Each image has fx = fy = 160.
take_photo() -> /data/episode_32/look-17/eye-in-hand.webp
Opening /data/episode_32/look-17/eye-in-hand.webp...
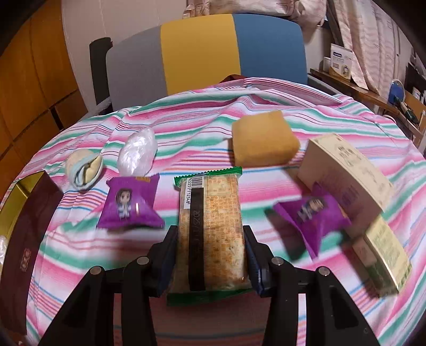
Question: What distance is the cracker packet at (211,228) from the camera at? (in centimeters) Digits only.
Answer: 10.5

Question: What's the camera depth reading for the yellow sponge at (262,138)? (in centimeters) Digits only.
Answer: 15.8

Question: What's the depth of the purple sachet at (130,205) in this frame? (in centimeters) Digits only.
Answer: 11.7

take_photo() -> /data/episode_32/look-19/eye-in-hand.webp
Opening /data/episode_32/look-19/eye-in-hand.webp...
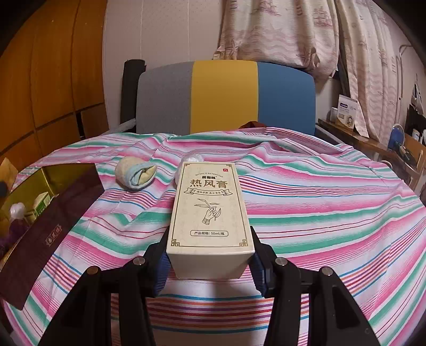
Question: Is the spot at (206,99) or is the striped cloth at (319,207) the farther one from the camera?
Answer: spot at (206,99)

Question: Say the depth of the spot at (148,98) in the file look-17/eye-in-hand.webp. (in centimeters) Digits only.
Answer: 74.2

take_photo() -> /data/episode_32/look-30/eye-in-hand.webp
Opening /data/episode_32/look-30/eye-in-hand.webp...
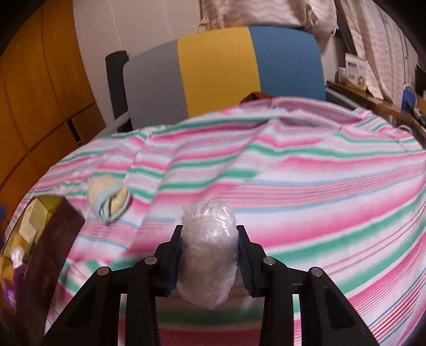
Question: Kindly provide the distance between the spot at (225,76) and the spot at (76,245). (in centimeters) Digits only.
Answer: 81.5

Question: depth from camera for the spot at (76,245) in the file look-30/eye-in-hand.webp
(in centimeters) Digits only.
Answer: 16.0

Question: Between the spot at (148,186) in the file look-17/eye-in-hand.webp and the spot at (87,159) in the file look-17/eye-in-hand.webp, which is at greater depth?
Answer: spot at (87,159) in the file look-17/eye-in-hand.webp

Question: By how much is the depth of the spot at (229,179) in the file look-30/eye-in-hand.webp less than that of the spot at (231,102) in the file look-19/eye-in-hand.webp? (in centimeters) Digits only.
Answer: 61.1

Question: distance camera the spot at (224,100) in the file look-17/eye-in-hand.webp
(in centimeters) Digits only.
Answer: 28.5

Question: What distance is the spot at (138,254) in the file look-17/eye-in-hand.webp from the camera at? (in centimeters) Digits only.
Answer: 11.7

